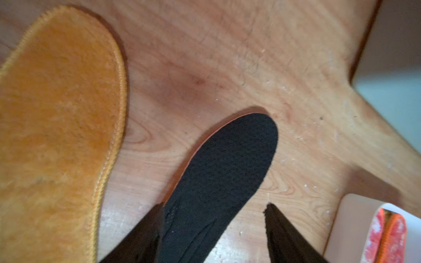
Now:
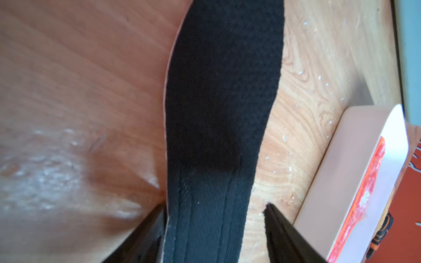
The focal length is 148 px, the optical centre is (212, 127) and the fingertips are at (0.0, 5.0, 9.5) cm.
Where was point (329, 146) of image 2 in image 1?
[331, 231]
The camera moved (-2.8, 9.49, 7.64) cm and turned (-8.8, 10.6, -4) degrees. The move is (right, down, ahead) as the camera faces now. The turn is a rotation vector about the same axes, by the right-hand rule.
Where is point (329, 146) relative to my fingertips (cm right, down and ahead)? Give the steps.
In image 1: (331, 231)
Lens distortion: small, but non-square pixels can throw off triangulation
Estimated depth ≈ 18.8 cm
Right of the camera = (x - centre x) · depth / focal length = (329 - 212) · 18.8 / 148 = 14.9 cm
Down from the camera = (y - centre y) · depth / focal length = (146 - 127) · 18.8 / 148 = 2.4 cm
From the fingertips = (right, down, depth) - fingertips = (14.9, 2.4, 18.8) - (0.0, 5.0, 9.5) = (14.9, -2.6, 9.3) cm
Is that point where the fingertips would close? no
